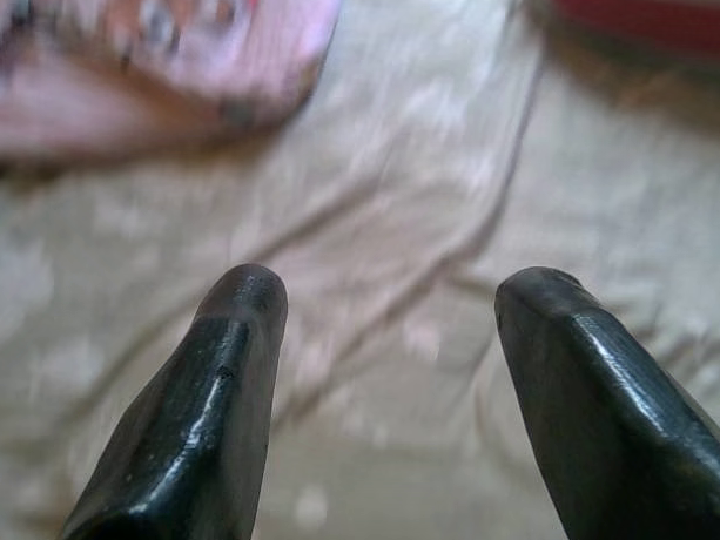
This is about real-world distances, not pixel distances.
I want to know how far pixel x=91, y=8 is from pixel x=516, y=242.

56.1 cm

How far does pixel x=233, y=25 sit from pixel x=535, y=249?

43.7 cm

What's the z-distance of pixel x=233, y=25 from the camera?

56.3 cm

